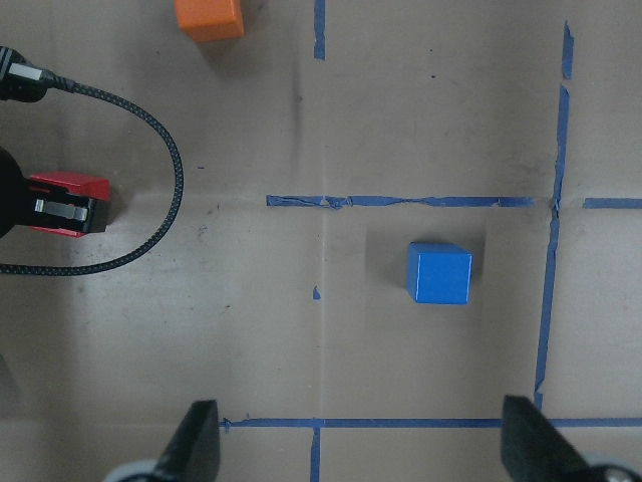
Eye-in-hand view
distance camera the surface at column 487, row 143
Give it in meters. Roughly 0.454 meters.
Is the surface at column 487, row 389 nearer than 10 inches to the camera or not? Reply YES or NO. NO.
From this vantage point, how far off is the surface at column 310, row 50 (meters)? Roughly 0.439 meters.
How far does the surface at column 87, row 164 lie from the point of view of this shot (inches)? Roughly 18.0 inches.
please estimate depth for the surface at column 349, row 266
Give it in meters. Roughly 0.474 meters.
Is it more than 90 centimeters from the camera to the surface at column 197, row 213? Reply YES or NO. NO.
